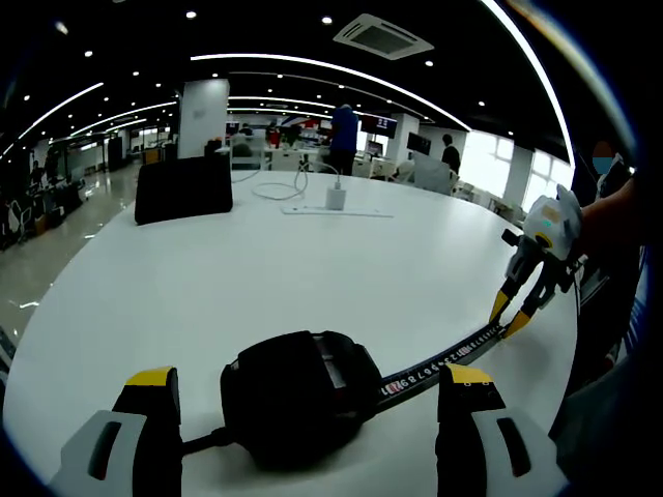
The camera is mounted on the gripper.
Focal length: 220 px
Q1. Give me the depth of the spot at <307, 154>. (in centimeters) Number only.
A1. 327.8

Q2. Give me the depth of the black tape measure at pixel <295, 403>. (in centimeters) Number only.
A2. 7.1

Q3. What depth would a depth sensor at the camera report for the spot at <177, 218> in centimeters? Number only.
A3. 38.3

Q4. quick q: the spot at <420, 251> farther from cam than the spot at <285, 192>? Return a boolean.
A4. false

Q5. Camera distance of the spot at <465, 245> in centimeters? Number only.
A5. 47.2

Q6. How far do you reckon the black tape measure at pixel <295, 403> is from the spot at <177, 218> in centimeters? Number only.
A6. 44.4

Q7. the spot at <204, 387> or the spot at <469, 135> nearer to camera
A7. spot at <204, 387>

Q8. How far is it from the spot at <204, 387> over to the spot at <465, 245> in centimeters? Number only.
A8. 59.1

